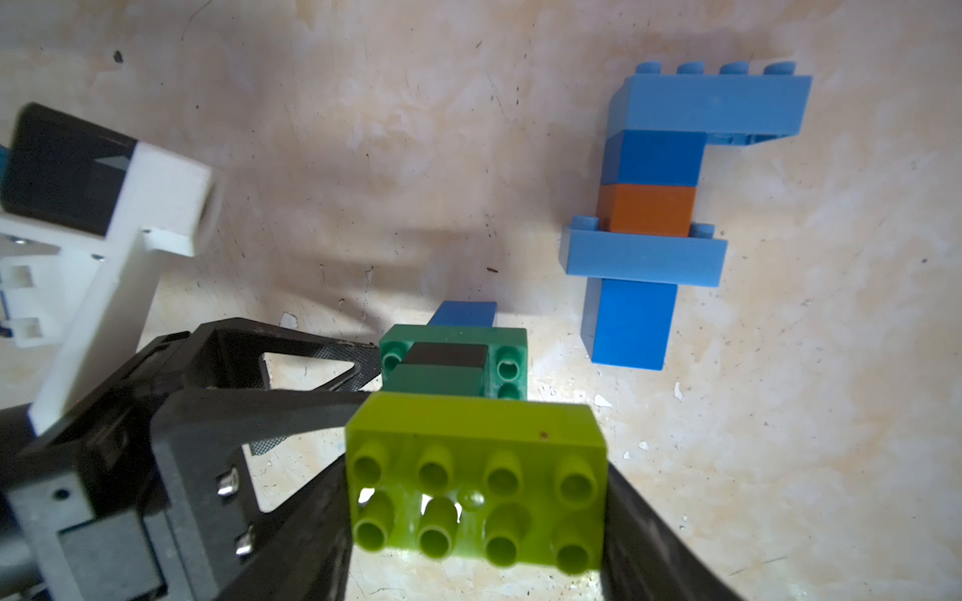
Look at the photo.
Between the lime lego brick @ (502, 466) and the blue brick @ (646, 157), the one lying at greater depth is the blue brick.
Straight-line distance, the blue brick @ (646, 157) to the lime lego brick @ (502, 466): 12 cm.
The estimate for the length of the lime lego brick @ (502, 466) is 6 cm.
